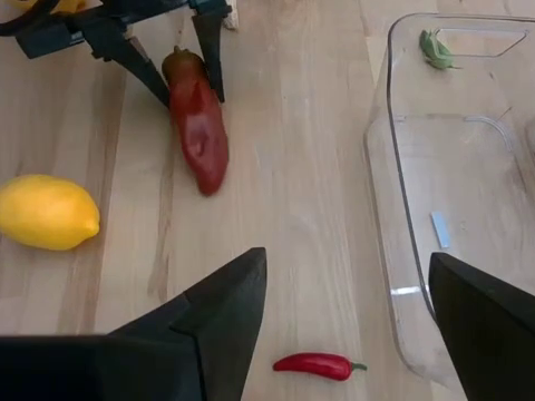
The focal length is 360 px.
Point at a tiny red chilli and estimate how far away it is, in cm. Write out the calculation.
Location: (314, 364)
Endpoints: (281, 358), (353, 370)
Span in pixels = √((353 − 281)² + (370 − 358)²) = 73 px
Actual span ≈ 5.1 cm
Distance = focal length × actual span ÷ span in pixels = 360 × 5.1 ÷ 73 = 25.2 cm
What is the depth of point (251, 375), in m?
0.251
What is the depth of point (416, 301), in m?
0.285
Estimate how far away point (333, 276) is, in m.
0.285
